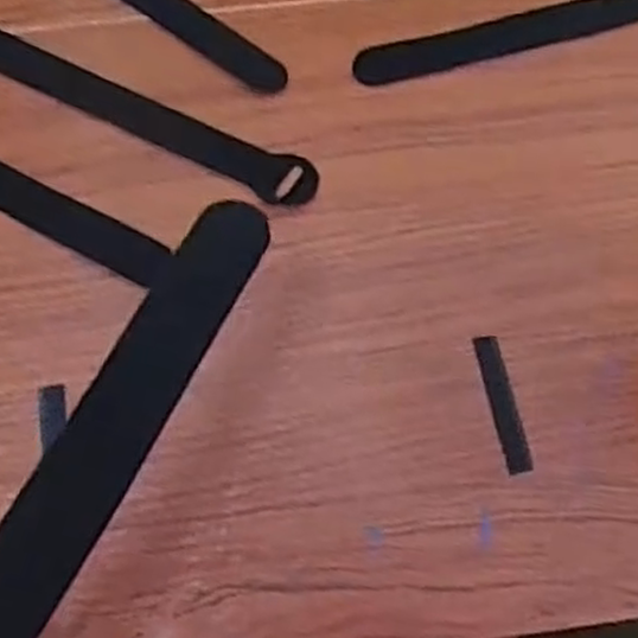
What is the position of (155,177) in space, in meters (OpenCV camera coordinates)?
(-0.070, -0.061, 0.375)

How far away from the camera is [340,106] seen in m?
0.390

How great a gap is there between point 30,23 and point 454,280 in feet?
0.779

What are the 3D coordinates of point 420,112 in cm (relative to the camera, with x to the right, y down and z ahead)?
(4.6, -9.3, 39.0)

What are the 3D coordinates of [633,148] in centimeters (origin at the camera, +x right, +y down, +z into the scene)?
(13.9, -7.5, 37.8)

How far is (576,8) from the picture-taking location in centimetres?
40.7

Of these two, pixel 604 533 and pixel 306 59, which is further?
pixel 306 59

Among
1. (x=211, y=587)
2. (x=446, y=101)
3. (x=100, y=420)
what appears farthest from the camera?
(x=446, y=101)

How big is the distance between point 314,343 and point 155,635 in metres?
0.120

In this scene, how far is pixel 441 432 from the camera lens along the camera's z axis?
33.0cm

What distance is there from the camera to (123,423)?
0.700ft

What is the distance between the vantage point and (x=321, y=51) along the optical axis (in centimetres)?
40.0

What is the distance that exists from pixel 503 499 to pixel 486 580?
0.097 ft

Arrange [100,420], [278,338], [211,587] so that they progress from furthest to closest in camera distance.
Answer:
[278,338], [211,587], [100,420]

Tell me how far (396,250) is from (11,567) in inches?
8.10

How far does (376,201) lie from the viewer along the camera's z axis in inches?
14.47

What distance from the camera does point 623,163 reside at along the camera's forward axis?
0.376m

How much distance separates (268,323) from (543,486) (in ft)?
0.399

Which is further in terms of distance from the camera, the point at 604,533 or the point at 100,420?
the point at 604,533

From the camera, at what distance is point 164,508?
31.5 cm

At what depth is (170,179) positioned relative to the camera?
37.4 cm

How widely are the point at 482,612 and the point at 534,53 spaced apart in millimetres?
251
